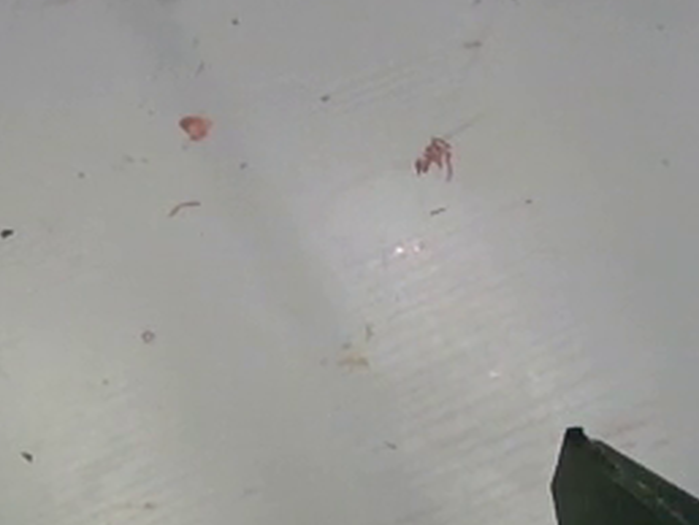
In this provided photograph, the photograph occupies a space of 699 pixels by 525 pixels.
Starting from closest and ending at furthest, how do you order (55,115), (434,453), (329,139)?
1. (434,453)
2. (329,139)
3. (55,115)

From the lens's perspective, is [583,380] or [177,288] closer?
[583,380]

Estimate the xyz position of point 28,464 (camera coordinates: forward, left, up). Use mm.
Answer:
(349, 108, -68)

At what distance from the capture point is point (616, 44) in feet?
1.269

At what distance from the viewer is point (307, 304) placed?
35.9 centimetres

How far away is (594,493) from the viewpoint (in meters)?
0.131

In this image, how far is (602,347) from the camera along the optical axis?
33.4 centimetres

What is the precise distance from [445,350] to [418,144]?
0.262ft

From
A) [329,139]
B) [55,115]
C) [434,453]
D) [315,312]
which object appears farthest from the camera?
[55,115]

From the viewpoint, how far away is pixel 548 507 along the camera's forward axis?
313mm

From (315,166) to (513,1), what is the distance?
0.321 ft

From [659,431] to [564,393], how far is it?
3.0cm

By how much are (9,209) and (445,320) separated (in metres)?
0.174

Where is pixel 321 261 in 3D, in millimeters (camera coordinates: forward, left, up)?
(366, 10, 0)

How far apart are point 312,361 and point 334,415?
21mm

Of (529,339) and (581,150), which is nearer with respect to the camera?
(529,339)

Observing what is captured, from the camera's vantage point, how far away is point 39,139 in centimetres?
41.4

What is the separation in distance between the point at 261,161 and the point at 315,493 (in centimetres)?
12.7

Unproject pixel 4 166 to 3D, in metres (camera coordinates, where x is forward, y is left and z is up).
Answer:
(0.412, 0.135, 0.037)

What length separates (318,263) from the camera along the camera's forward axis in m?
0.366

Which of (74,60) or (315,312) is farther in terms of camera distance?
(74,60)

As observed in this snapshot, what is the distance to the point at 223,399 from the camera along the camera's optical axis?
1.142 ft

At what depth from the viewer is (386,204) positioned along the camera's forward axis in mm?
372
